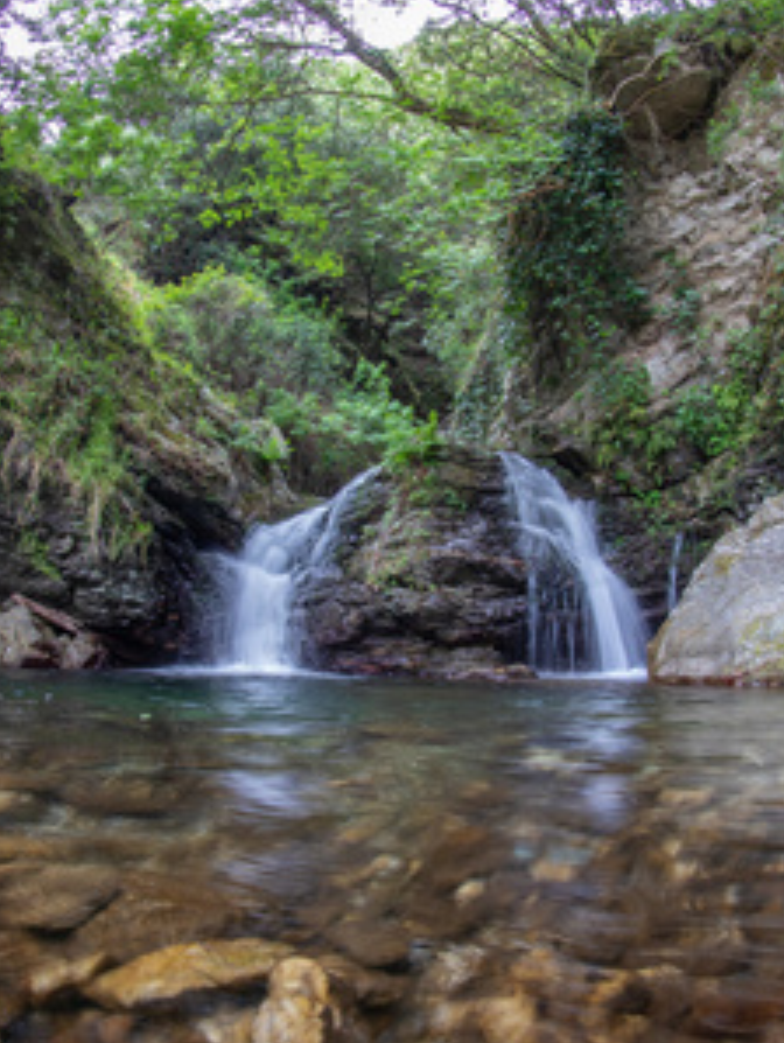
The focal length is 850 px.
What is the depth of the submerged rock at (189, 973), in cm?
159.6
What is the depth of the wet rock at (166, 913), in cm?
181.2
